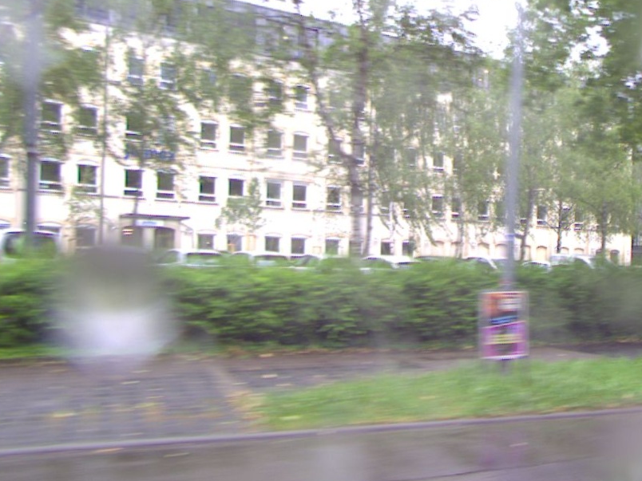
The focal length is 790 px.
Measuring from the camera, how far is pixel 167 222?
56717 millimetres

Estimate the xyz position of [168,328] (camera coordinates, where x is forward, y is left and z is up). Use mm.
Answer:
(13133, 2388, -1363)

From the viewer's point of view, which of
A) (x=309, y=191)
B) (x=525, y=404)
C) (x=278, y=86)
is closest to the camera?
(x=525, y=404)

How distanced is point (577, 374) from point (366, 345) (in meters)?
4.86

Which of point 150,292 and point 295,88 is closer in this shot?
point 150,292

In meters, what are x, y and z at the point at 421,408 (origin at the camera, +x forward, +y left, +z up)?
(8.48, -1.09, -1.77)

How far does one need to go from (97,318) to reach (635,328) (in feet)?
36.6

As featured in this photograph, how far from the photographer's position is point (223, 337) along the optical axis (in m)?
13.3

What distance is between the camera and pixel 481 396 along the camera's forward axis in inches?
350

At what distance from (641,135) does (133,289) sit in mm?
11853

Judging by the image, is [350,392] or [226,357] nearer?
[350,392]

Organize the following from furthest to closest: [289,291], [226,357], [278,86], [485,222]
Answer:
[485,222] > [278,86] > [289,291] > [226,357]

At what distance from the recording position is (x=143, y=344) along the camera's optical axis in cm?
1277

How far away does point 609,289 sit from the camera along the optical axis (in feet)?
53.7

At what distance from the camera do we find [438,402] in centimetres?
882

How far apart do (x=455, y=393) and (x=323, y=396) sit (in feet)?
5.04

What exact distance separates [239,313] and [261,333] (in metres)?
0.53

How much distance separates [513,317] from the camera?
33.5 ft

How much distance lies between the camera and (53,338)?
1251cm

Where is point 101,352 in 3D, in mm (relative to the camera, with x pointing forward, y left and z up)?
(12522, 3226, -1635)

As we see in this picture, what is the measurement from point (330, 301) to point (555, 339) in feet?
16.3

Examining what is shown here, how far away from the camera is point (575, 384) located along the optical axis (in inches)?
365

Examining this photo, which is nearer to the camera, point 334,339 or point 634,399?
point 634,399
